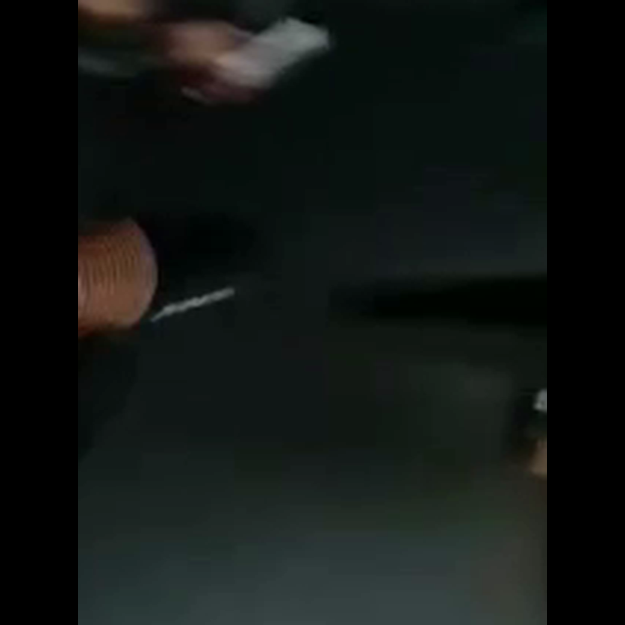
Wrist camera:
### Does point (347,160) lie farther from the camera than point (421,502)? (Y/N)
N

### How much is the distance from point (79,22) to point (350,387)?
17.5 cm

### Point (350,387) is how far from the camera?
36.6 cm

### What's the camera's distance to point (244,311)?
32.3 cm

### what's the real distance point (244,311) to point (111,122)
8.4 cm

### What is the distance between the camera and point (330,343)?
35.2 cm

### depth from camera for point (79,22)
25.1 cm

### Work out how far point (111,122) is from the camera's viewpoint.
27.0 cm

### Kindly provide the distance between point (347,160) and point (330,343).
6.7 cm

